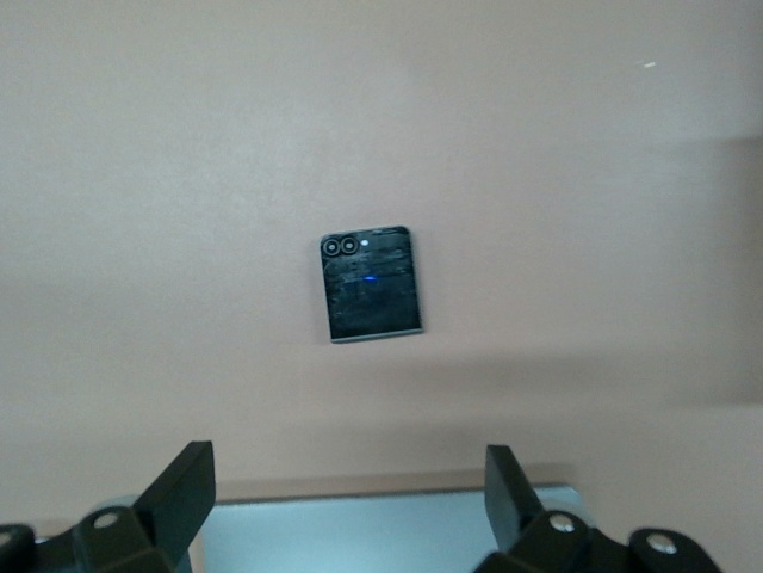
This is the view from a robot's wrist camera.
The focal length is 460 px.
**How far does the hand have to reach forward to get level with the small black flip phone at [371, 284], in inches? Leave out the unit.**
7.8

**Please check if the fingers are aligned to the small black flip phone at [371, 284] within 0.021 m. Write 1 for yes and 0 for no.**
0

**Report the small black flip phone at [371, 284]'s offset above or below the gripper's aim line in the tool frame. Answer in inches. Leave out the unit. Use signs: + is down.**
-1.6

